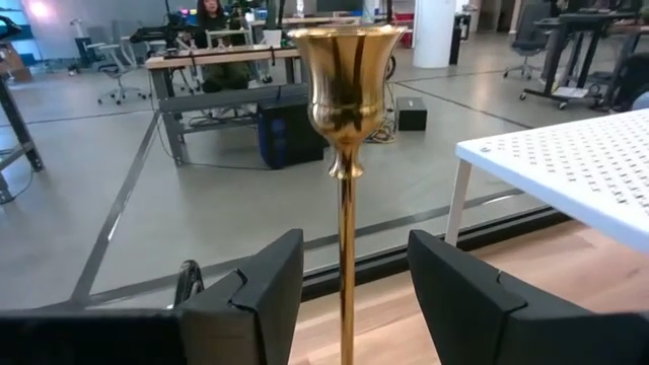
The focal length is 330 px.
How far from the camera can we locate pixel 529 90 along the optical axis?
2944 millimetres

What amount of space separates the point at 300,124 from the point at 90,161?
1.843 meters

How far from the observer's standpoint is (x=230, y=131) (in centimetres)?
303.8

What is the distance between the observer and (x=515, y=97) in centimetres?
297.5

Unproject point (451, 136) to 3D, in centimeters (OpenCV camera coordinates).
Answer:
(93.4, -37.0, 246.2)

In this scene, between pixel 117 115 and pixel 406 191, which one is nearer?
pixel 406 191

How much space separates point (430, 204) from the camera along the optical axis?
5.874 feet

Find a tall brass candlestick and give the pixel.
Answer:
[347,152]

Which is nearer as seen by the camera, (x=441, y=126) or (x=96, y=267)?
(x=96, y=267)

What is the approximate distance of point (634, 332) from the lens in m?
0.037

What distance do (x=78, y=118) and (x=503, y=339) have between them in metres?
4.658

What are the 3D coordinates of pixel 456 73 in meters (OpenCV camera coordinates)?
(1.486, -1.287, 3.751)

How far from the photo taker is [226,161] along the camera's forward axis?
2516 millimetres

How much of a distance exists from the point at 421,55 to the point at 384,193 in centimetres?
282.6

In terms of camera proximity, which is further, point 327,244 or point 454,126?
point 454,126

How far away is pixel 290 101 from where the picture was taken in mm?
2376

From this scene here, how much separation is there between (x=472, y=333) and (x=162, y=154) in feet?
9.980

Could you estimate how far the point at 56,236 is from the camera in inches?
74.59
